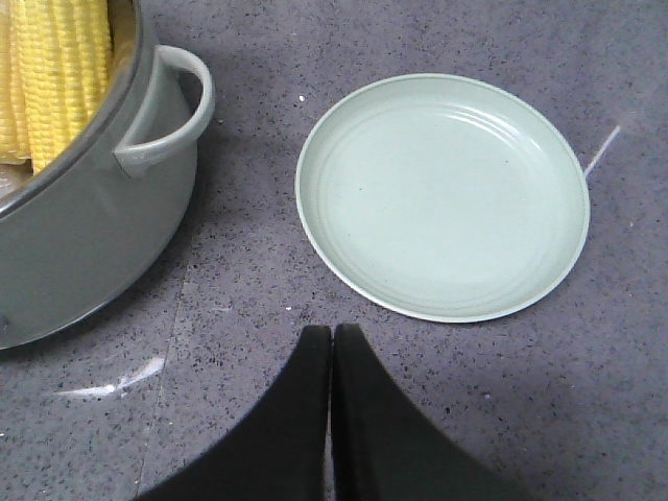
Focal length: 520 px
### If this photo were printed mirror-reversed across a two-page spread, which page would the corn be on, left or right?
Right

### Is nudging the corn to the right in the camera frame the way to close the gap between it and the gripper?
Yes

### In a left-to-right mirrored copy of this picture, which half holds the pot near (85, 224): right or left?
Right

